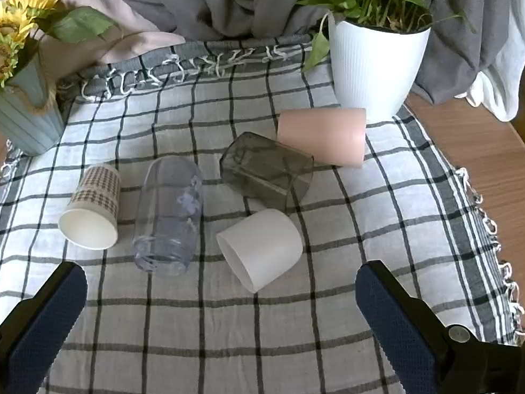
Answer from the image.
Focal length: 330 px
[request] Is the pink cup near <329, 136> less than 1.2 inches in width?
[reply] No
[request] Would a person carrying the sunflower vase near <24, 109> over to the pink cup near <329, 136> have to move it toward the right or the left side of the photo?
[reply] right
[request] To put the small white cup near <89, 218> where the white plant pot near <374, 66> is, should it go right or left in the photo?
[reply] right
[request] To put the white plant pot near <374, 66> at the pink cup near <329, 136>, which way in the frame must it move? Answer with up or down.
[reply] down
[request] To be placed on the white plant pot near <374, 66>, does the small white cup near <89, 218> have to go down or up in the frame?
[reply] up
